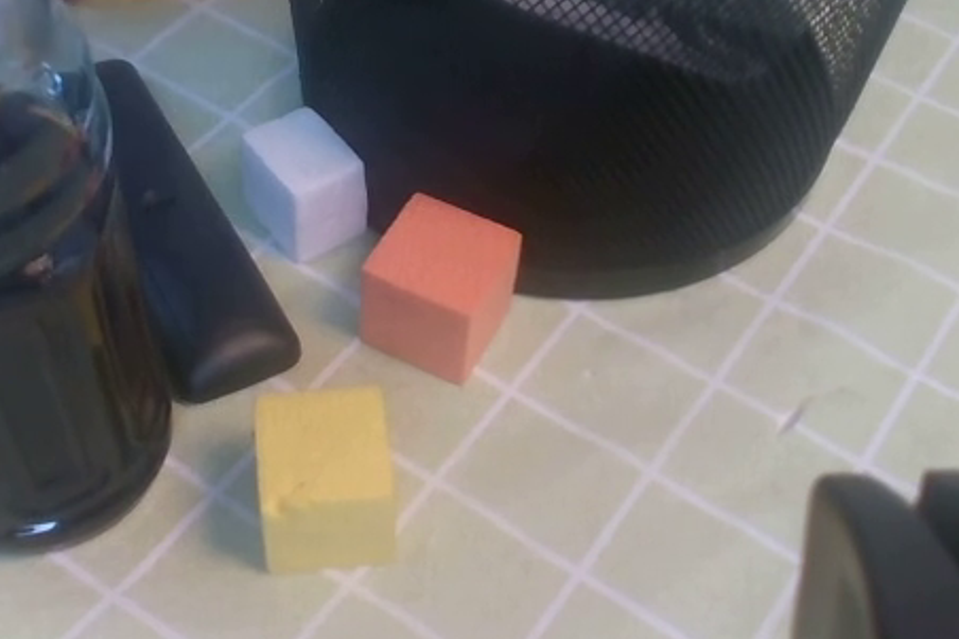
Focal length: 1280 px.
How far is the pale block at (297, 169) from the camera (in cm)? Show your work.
True size ≈ 4.4 cm
Opposite edges: (272, 120), (336, 247)
Size in the image = √((336 − 272)² + (247 − 120)²) = 142 px
Depth = focal length × true size ÷ size in the image = 1280 × 4.4 ÷ 142 = 39.7 cm
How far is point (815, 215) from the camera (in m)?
0.430
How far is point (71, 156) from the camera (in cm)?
25.7
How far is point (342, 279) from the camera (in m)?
0.403
